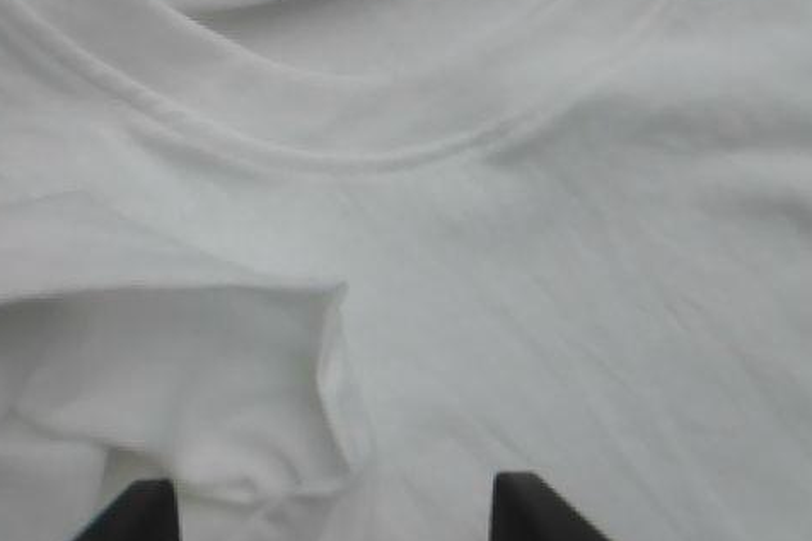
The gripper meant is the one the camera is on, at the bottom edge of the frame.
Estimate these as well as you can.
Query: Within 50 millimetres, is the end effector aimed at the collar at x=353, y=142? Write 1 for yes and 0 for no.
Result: 1
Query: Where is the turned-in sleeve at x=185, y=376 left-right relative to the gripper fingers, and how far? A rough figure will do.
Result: Left by 36 millimetres.
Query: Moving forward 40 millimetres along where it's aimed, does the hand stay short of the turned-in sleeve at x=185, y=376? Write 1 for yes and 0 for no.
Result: 1
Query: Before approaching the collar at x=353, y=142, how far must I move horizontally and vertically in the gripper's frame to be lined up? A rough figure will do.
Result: Right by 6 millimetres and up by 36 millimetres.
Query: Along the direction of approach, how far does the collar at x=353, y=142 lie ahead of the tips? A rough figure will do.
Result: Roughly 119 millimetres.
